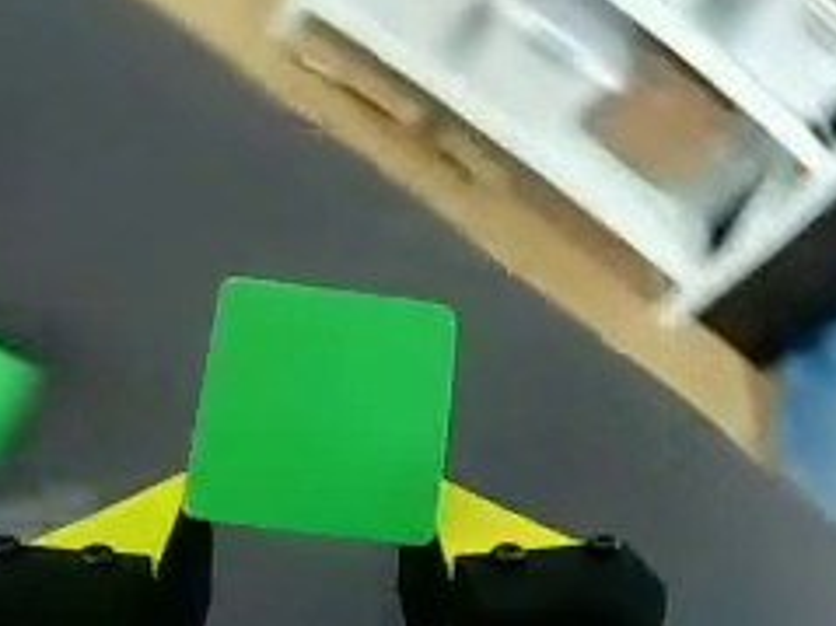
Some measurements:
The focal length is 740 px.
> What's the small green cube's width?
3.0 centimetres
> For this image, determine the depth of the small green cube.
8.4 centimetres
